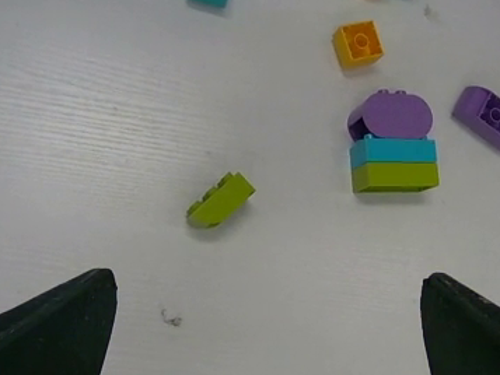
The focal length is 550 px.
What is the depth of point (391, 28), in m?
0.487
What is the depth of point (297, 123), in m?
0.449
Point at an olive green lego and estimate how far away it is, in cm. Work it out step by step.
Position in the image: (231, 190)
Edge pixels: (194, 226), (246, 179)
Apparent size = √((246 - 194)² + (226 - 179)²) = 70 px
Actual size ≈ 5.0 cm
Depth = focal length · actual size / apparent size = 550 · 5.0 / 70 = 39.3 cm
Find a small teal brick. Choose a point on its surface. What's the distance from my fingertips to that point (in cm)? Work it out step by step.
Where the fingertips would meet: at (264, 282), depth ≈ 14.9 cm
Small teal brick: at (371, 149), depth ≈ 43.0 cm
Forward = object depth - fingertip depth = 43.0 - 14.9 = 28.1 cm
Right of the fingertips ≈ 7.4 cm
Down from the fingertips ≈ -7.2 cm
Straight-line distance = √(forward² + right² + down²) = √(28.1² + 7.4² + (-7.2)²) = 29.9 cm
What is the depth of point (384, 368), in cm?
44.1
